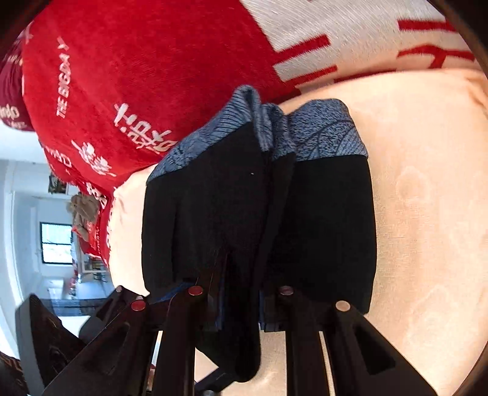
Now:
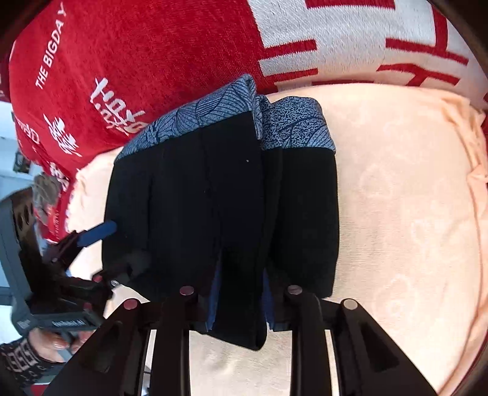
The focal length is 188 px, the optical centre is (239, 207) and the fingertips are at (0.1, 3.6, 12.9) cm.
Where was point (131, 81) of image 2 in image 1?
[151, 103]
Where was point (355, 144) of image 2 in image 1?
[387, 145]
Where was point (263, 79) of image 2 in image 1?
[283, 85]
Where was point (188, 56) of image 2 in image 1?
[200, 72]
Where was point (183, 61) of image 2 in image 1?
[196, 78]
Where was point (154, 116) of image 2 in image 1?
[181, 135]
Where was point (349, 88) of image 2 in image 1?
[373, 81]
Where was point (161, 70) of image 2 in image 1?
[176, 90]
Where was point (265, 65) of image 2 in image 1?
[281, 69]
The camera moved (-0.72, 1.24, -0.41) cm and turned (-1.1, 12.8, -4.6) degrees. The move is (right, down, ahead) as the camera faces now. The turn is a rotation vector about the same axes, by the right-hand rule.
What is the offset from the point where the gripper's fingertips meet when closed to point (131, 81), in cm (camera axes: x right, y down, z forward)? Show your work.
Match in image 1: (151, 103)
Lens distortion: too large to triangulate
Depth ≈ 17.5 cm
Right of the camera ≈ -14.2 cm
Down from the camera ≈ -16.6 cm
From the fingertips = (right, down, depth) − fingertips = (-14.2, -16.6, 17.5) − (0.1, 3.6, 12.9) = (-14.3, -20.2, 4.6) cm
Between the fingers? no
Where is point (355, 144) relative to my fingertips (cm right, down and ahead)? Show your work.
Match in image 1: (387, 145)
Lens distortion: too large to triangulate
Depth ≈ 13.9 cm
Right of the camera ≈ 10.4 cm
Down from the camera ≈ -5.7 cm
From the fingertips = (right, down, depth) − fingertips = (10.4, -5.7, 13.9) − (0.1, 3.6, 12.9) = (10.3, -9.3, 1.0) cm
Between the fingers? no
